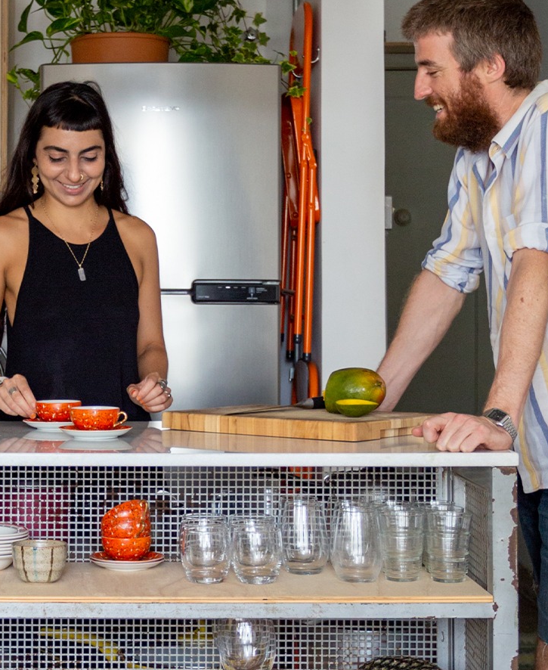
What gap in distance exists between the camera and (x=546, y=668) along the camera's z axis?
3.10 meters

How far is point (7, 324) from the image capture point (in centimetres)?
371

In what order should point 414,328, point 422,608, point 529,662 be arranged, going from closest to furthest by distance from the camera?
point 422,608 < point 414,328 < point 529,662

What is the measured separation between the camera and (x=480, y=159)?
3.16 metres

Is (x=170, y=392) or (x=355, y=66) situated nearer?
(x=170, y=392)

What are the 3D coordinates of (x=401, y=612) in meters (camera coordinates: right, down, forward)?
(0.22, 0.48, 2.65)

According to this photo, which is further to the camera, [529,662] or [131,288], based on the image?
[529,662]

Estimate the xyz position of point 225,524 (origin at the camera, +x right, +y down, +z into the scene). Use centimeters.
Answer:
(-8, 33, 269)

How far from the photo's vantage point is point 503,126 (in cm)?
303

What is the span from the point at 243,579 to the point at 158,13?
258 cm

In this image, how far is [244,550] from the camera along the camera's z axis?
266 centimetres

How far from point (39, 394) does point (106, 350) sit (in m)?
0.20

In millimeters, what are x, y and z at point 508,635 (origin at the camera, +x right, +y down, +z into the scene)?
(401, 514, 2652)

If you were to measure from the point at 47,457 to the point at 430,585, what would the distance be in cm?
70

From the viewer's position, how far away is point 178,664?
297 cm

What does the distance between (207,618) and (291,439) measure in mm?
395

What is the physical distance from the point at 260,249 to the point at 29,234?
1.16 metres

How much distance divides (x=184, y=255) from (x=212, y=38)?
786mm

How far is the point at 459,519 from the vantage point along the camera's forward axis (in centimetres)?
272

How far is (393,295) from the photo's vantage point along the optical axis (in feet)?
27.3

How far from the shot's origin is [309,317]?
4.71 metres

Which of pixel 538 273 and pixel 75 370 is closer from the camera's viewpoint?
pixel 538 273

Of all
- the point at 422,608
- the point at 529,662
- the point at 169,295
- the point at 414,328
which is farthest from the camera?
the point at 529,662
